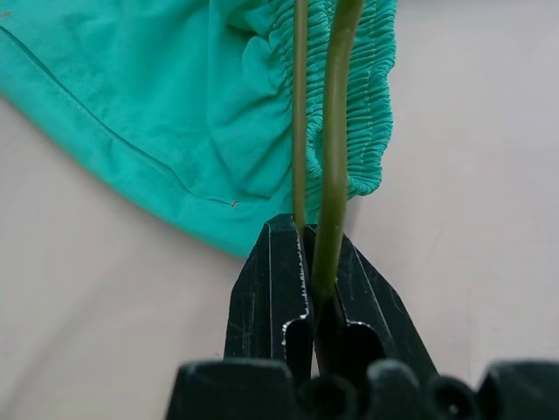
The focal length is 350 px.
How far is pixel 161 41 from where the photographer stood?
15.9 cm

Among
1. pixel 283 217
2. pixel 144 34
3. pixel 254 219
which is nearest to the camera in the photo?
pixel 283 217

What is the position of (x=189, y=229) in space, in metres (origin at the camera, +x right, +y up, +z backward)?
(-0.034, -0.008, -0.137)

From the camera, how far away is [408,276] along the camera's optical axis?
157 mm

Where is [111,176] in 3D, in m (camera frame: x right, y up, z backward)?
(-0.067, 0.014, -0.141)

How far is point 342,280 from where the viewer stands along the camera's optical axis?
0.066 meters

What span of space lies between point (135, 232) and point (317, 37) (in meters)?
0.099

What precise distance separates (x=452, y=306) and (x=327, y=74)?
137 millimetres

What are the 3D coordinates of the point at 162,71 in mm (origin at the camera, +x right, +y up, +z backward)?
(-52, 63, -158)

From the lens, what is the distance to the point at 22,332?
12.8 centimetres

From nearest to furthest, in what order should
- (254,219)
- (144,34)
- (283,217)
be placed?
1. (283,217)
2. (254,219)
3. (144,34)

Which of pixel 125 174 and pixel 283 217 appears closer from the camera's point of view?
pixel 283 217

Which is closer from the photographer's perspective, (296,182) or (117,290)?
(296,182)

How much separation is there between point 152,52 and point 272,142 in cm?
8.4

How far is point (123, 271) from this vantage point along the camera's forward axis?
137 millimetres

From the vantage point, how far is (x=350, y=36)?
0.061 meters

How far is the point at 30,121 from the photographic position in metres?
0.144

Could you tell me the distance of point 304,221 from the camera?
3.53 inches

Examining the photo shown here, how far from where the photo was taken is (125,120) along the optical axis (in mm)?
149

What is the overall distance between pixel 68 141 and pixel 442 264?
0.564ft

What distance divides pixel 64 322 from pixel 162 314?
0.036 m

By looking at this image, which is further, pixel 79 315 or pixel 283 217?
pixel 79 315

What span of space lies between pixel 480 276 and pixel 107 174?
0.565 feet
